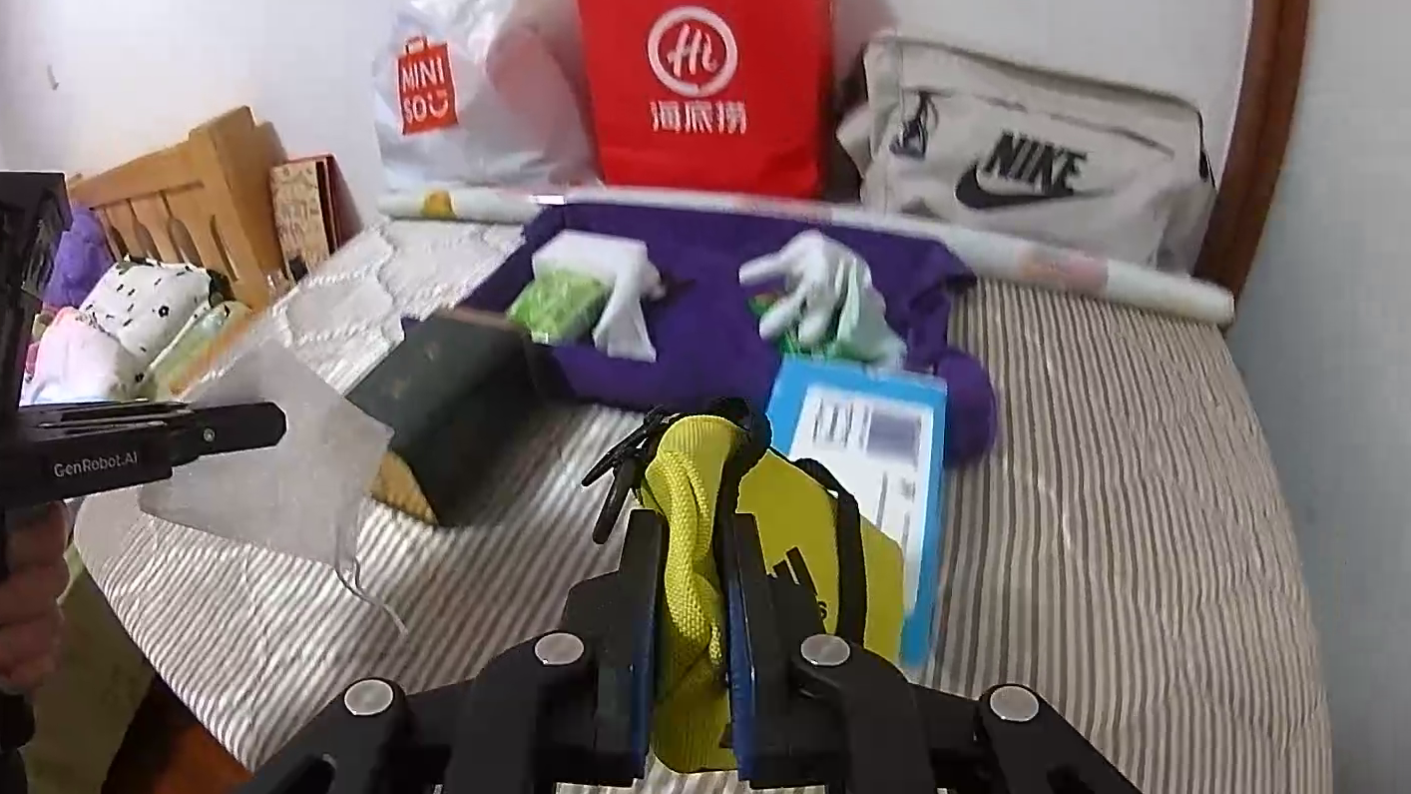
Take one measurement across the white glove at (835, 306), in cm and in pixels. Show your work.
Real span ≈ 8.0 cm
Opposite edges: (765, 338), (875, 288)
Apparent span = √((875 − 765)² + (338 − 288)²) = 121 px
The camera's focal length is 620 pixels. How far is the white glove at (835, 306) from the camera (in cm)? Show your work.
Depth = focal length × real span ÷ apparent span = 620 × 8.0 ÷ 121 = 41.0 cm
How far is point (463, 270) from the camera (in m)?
0.54
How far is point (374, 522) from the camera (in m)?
0.32
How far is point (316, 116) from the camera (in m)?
0.80
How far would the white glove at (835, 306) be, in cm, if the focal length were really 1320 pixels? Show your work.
Depth = focal length × real span ÷ apparent span = 1320 × 8.0 ÷ 121 = 87.3 cm
